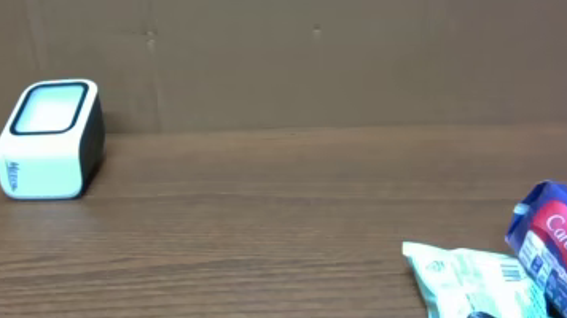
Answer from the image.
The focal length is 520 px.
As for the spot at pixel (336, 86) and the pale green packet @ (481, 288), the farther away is the spot at pixel (336, 86).
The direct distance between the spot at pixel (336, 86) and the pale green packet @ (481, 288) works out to 31.8 cm.
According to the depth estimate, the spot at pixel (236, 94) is 61.3 cm from the camera.
